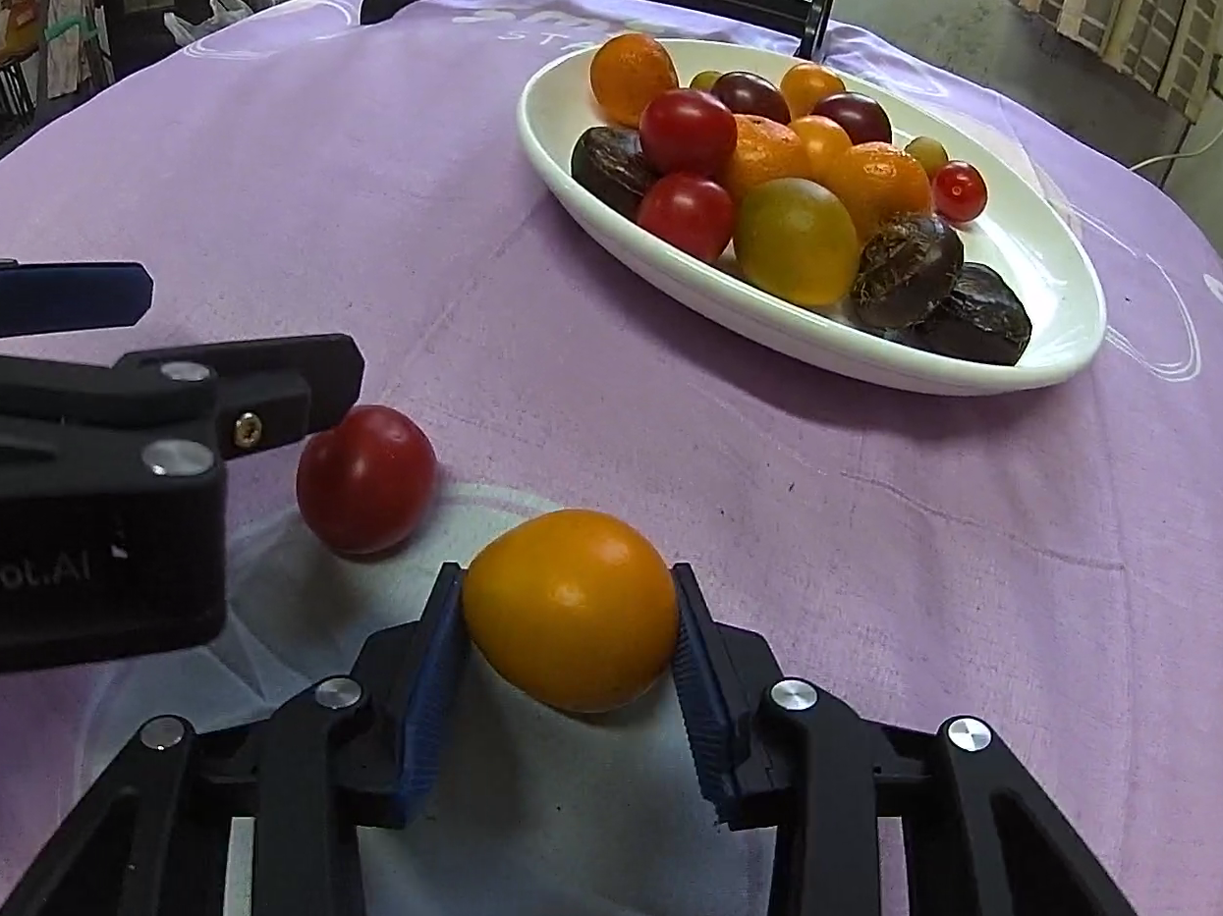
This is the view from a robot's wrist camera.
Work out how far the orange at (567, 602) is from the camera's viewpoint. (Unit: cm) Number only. 9.5
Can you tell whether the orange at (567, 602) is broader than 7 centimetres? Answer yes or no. No
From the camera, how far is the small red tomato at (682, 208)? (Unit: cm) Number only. 16.2
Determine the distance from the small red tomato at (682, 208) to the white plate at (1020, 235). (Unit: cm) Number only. 19.1
